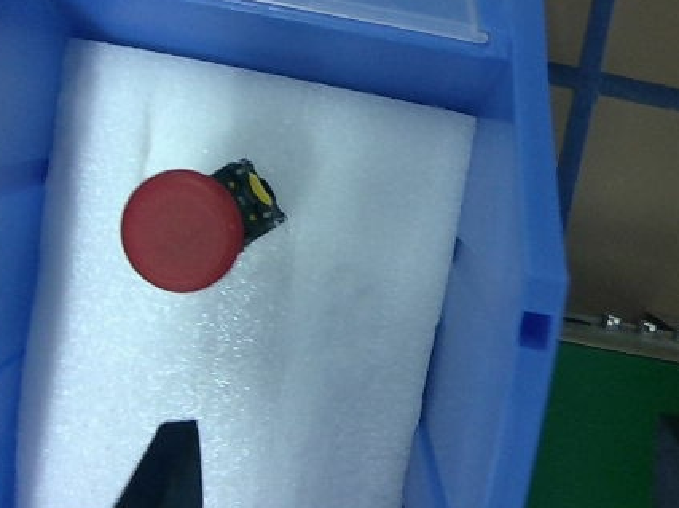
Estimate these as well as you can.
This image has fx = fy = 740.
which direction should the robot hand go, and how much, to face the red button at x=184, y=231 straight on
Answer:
left 6.8 centimetres and up 3.1 centimetres
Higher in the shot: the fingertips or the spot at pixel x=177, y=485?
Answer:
the fingertips
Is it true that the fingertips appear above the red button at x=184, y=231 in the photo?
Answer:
no
